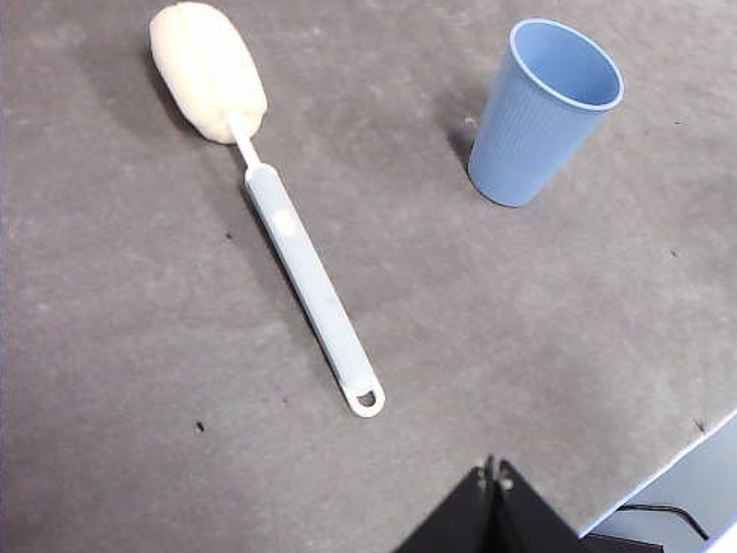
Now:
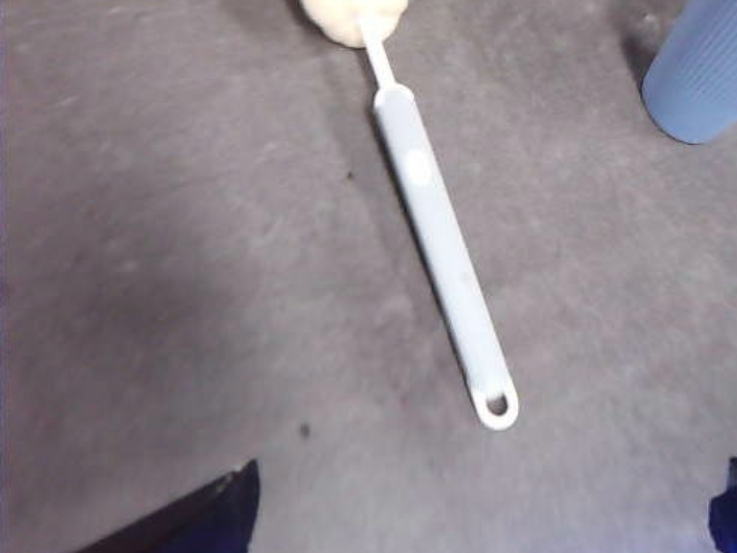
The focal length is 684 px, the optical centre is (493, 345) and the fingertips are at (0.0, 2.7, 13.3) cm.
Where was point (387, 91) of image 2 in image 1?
[254, 169]
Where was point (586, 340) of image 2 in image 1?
[439, 350]
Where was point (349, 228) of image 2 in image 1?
[230, 274]
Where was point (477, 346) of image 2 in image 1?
[346, 355]
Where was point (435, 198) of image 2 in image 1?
[301, 245]
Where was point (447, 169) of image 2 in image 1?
[311, 229]
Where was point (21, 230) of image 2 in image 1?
out of view
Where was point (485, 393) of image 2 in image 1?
[355, 390]
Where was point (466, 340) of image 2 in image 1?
[335, 351]
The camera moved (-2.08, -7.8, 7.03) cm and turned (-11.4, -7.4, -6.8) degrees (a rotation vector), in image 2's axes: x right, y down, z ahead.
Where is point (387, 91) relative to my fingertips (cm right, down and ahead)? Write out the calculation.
Match in image 1: (254, 169)
Lens distortion: small
With the camera's turn undone = (254, 169) rotated by (11.4, 7.4, 6.8) degrees = (366, -1)
Shift in y = -1 - 91 = -92 px
Pixels from centre = -1 - 345 = -346 px
Depth = (focal length * move down - pixels from centre * move ahead) / shift = (684 * (-7.8) - (-346) * 7.03) / (-92) = (-5335.2 - (-2432.38)) / (-92) = -2902.82 / (-92) = 31.6 cm
Right of the camera = (x - centre x) * depth / focal length = (387 - 493) * 31.6 / 684 = -4.9 cm
Down from the camera = (y - centre y) * depth / focal length = (91 - 345) * 31.6 / 684 = -11.7 cm
Offset = (right, down, depth) - fingertips = (-4.9, -11.7, 31.6) - (0.0, 2.7, 13.3) = (-4.9, -14.4, 18.3) cm
Between the fingers? no
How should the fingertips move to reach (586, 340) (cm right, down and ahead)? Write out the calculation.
Match in image 1: (439, 350)
Lens distortion: small
With the camera's turn undone = (439, 350) rotated by (11.4, 7.4, 6.8) degrees = (535, 211)
Shift in y = 211 - 340 = -129 px
Pixels from centre = 211 - 345 = -134 px
Depth = (focal length * move down - pixels from centre * move ahead) / shift = (684 * (-7.8) - (-134) * 7.03) / (-129) = (-5335.2 - (-942.02)) / (-129) = -4393.18 / (-129) = 34.1 cm
Right of the camera = (x - centre x) * depth / focal length = (586 - 493) * 34.1 / 684 = 4.6 cm
Down from the camera = (y - centre y) * depth / focal length = (340 - 345) * 34.1 / 684 = -0.2 cm
Offset = (right, down, depth) - fingertips = (4.6, -0.2, 34.1) - (0.0, 2.7, 13.3) = (4.6, -2.9, 20.8) cm
Between the fingers? no
